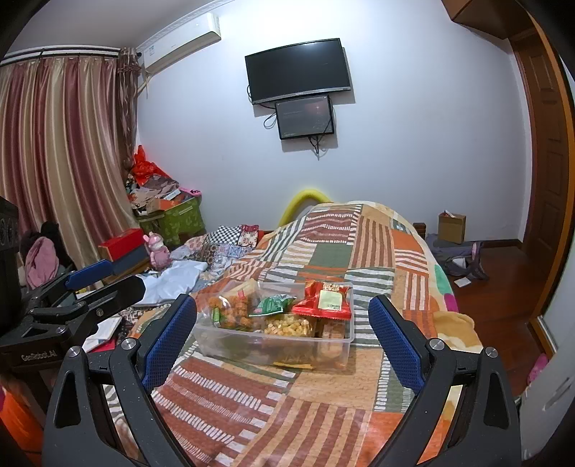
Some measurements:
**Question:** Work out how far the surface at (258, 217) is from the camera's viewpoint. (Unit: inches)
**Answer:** 73.0 in.

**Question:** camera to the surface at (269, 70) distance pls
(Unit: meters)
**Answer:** 1.267 m.

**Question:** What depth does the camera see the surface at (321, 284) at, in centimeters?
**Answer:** 33.6 cm.

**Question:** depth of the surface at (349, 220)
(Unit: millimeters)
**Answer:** 720 mm.

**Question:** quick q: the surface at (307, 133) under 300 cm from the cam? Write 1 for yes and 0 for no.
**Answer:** 1

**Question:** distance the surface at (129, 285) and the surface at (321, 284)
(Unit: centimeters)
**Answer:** 27.5 cm.

